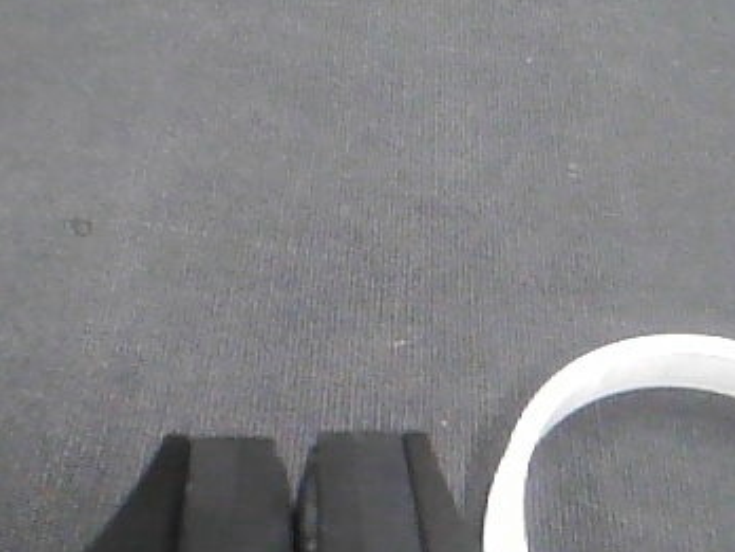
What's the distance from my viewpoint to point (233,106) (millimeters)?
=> 468 mm
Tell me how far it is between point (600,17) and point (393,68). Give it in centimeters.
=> 12.6 cm
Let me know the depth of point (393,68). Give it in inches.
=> 19.8 in
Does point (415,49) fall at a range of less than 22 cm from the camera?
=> no
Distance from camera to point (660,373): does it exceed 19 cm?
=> yes
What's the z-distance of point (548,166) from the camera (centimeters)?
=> 47.5 cm
